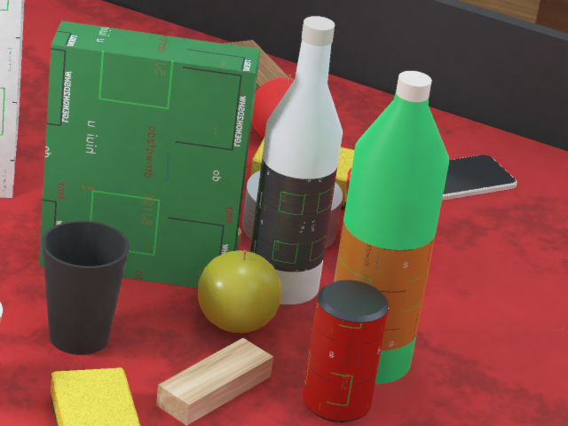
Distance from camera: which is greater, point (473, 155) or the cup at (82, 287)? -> point (473, 155)
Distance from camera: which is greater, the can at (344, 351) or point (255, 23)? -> point (255, 23)
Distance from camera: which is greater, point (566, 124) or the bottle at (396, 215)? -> point (566, 124)
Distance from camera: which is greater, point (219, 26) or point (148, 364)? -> point (219, 26)
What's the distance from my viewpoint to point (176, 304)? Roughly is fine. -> ~1.8 m
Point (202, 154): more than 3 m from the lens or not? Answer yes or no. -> no
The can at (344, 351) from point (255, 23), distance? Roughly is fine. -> ~0.8 m
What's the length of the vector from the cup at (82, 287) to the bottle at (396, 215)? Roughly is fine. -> ~0.3 m
